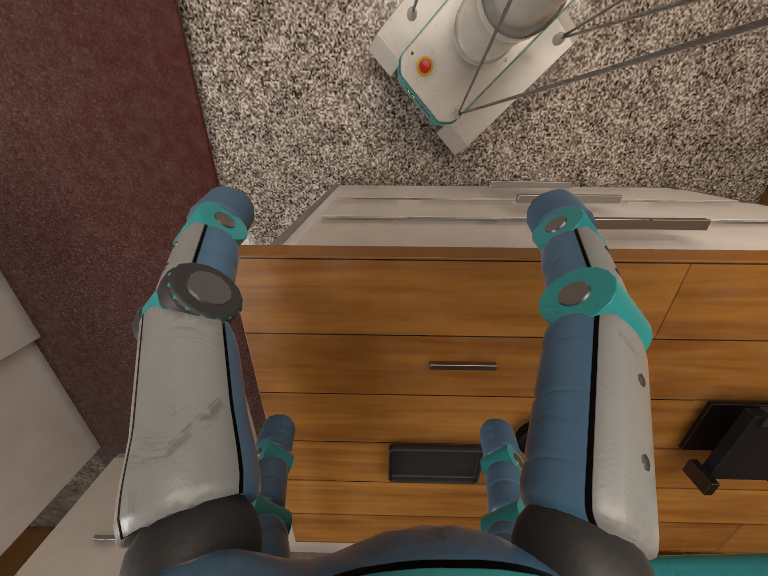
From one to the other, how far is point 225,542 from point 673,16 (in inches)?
64.49

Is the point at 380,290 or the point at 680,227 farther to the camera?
the point at 680,227

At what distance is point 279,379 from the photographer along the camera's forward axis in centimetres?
58.3

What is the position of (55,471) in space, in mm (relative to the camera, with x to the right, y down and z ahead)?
(-1853, 1035, 1732)

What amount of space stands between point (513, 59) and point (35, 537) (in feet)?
14.416

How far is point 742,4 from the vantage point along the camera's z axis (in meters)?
0.982

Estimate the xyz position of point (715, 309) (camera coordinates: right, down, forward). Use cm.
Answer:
(53.6, 3.5, 49.7)

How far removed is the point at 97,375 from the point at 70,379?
6.79 inches

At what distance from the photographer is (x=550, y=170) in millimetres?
1216

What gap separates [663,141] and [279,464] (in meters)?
1.638

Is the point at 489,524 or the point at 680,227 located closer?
the point at 489,524

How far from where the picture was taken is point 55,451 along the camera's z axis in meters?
1.731

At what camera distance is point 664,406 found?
0.596 m

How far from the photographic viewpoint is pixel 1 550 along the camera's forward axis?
4.898 ft

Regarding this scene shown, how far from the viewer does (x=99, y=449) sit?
2.015 meters

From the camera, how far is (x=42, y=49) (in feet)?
3.445

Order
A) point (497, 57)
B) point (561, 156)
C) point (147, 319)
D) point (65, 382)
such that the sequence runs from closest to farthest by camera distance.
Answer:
point (147, 319)
point (497, 57)
point (561, 156)
point (65, 382)

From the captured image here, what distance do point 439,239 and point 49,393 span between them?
92.36 inches

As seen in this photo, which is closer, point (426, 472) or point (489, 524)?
point (489, 524)

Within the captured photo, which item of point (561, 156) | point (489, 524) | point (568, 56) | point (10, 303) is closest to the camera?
point (489, 524)

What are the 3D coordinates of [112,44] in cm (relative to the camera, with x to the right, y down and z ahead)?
(-92.0, -82.5, 104.0)

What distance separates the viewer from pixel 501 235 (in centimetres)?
61.3

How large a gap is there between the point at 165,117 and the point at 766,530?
2.207m
